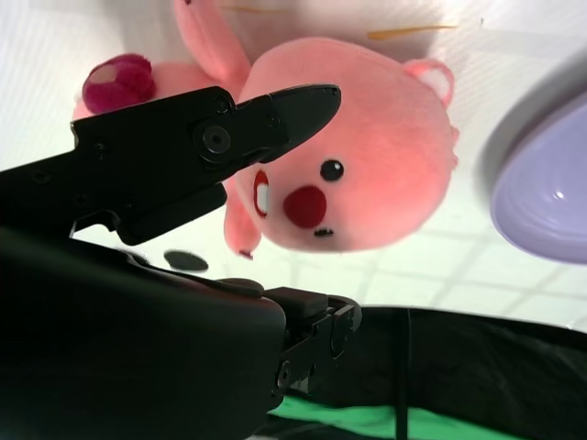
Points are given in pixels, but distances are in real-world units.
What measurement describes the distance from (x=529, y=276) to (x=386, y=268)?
0.483 feet

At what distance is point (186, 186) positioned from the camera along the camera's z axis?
80 mm

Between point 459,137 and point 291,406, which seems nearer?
point 459,137

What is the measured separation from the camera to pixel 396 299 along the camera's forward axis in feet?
1.560

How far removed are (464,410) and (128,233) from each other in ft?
2.736

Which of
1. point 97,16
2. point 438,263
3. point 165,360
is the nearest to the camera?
point 165,360

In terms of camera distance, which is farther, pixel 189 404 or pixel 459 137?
pixel 459 137

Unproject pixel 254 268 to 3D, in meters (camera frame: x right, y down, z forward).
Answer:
(-0.053, 0.058, 0.466)

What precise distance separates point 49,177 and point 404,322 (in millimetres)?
820

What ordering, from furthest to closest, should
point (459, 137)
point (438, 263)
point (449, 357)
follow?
1. point (449, 357)
2. point (438, 263)
3. point (459, 137)

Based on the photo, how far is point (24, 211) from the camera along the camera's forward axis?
6.1 cm

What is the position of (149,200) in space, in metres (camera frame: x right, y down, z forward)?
(-0.030, -0.005, 0.075)

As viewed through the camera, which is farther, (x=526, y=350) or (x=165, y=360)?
(x=526, y=350)

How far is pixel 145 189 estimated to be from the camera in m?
0.074

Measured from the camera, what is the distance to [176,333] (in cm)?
6.6

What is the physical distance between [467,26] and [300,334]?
17.8cm

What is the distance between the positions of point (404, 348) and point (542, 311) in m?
0.383

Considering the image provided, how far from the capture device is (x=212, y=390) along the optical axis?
7.3 centimetres

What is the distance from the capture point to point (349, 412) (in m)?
0.748

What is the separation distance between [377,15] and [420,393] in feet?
2.444

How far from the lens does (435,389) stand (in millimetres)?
736

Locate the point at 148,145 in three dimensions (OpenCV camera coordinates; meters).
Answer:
(-0.030, -0.016, 0.074)

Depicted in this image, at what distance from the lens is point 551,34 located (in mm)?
183
